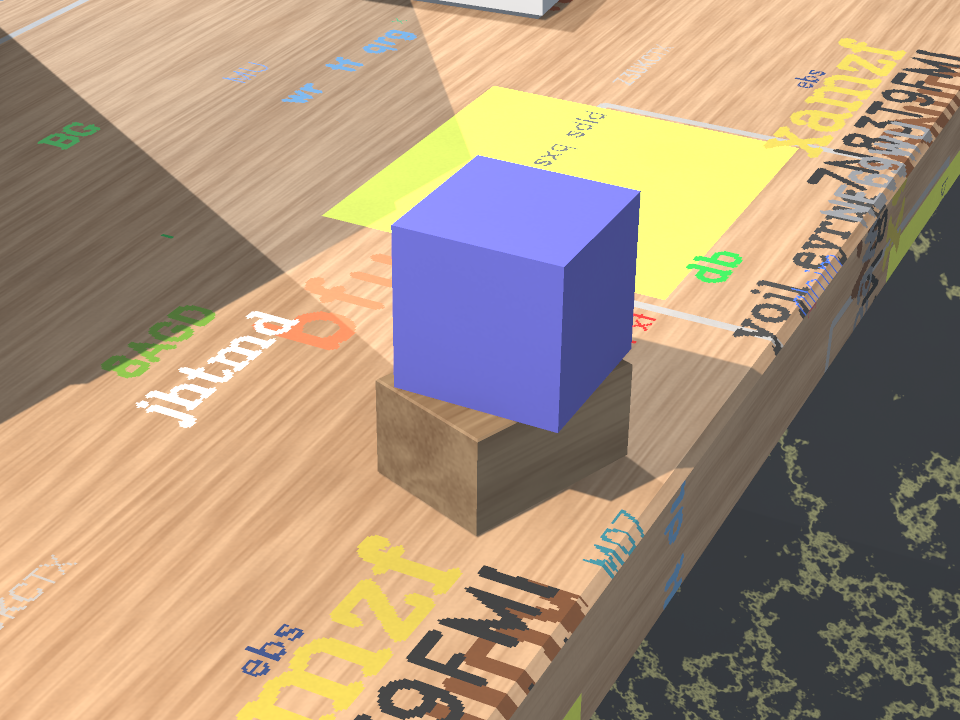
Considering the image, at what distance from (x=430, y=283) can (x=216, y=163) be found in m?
0.156

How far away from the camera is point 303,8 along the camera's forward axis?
54.5cm

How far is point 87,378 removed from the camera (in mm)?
364

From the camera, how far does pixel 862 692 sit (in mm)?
873

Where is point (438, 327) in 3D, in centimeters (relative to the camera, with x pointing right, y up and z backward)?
(-0.7, 0.6, -31.3)

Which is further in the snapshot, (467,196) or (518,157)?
(518,157)

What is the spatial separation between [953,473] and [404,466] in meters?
0.515

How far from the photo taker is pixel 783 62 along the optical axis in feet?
1.678

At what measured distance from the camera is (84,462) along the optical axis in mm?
339

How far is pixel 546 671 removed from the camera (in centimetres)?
29.4

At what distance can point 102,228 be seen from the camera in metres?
0.420

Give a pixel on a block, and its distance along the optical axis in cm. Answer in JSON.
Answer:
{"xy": [514, 290], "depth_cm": 30.2}

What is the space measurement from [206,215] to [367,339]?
2.73 inches

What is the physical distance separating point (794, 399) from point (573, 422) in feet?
0.302

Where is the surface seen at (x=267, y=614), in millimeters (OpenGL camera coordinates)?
(-35, -42, -301)

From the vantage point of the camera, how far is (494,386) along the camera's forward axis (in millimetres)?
313

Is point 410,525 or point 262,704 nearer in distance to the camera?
point 262,704

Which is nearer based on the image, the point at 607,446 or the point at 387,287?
the point at 607,446
